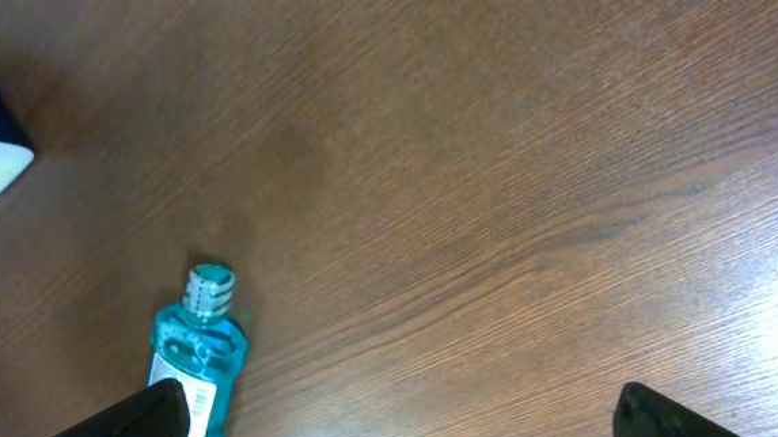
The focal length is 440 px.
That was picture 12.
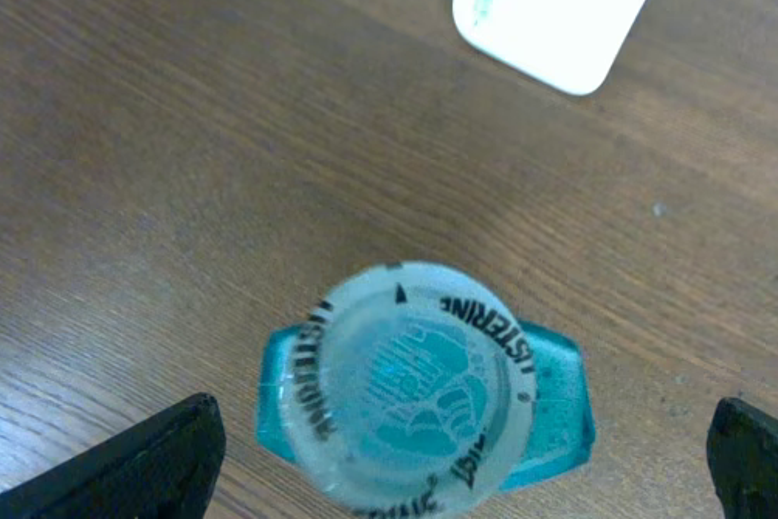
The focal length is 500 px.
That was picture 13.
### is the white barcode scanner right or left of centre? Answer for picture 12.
left

